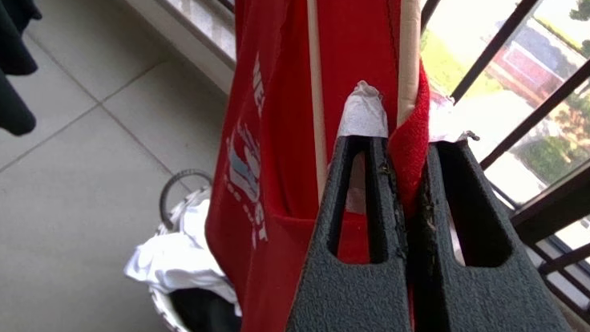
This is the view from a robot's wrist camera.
Judging from the image, how far is point (565, 210) from point (543, 25) in cm? A rough figure will do.
36 cm or so.

What is the distance between the camera and point (542, 26) in cm? A rough figure will do.
Depth: 80 cm.

Based on this photo, what's the distance between point (17, 208) and point (29, 187) in cm? A rough figure will do.
They're about 6 cm apart.

Is point (515, 172) more in the foreground than point (543, 25)?
nope

Which is closer to where the photo was taken from, point (568, 3) or point (17, 208)?
The nearer one is point (568, 3).

Tell me how far into the scene point (565, 210) sits, measured from the camera. Give it in cm. A rough figure will do.
About 93 cm.

What's the depth of point (29, 187) in this frame in cm? A rough figure will do.
137 cm.

